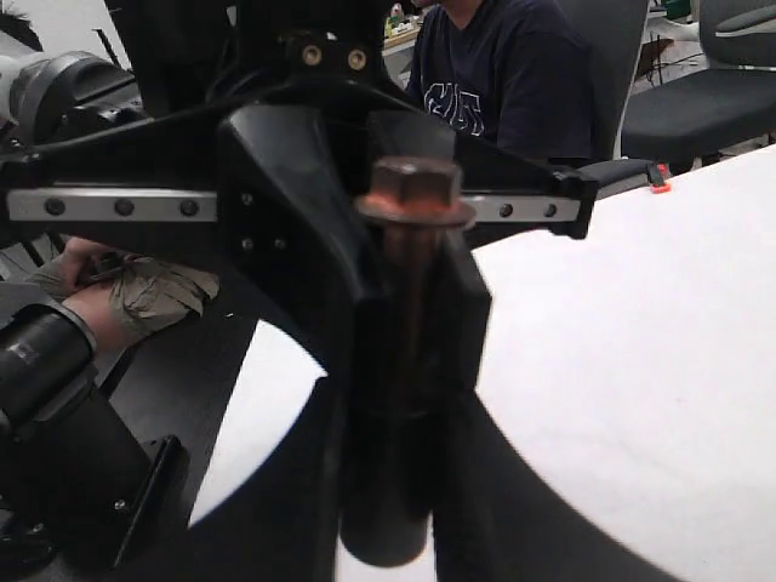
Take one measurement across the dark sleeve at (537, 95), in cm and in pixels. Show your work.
Physical size ≈ 13.0 cm
Edge pixels: (502, 95), (592, 95)
Apparent size = 592 - 502 = 90 px
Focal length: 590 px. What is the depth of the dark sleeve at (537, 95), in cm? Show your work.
Depth = focal length · physical size / apparent size = 590 · 13.0 / 90 = 85.2 cm
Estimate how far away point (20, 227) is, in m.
0.141
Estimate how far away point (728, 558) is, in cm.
27.9
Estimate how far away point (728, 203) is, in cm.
53.5
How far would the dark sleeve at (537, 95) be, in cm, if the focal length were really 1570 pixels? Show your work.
Depth = focal length · physical size / apparent size = 1570 · 13.0 / 90 = 226.8 cm
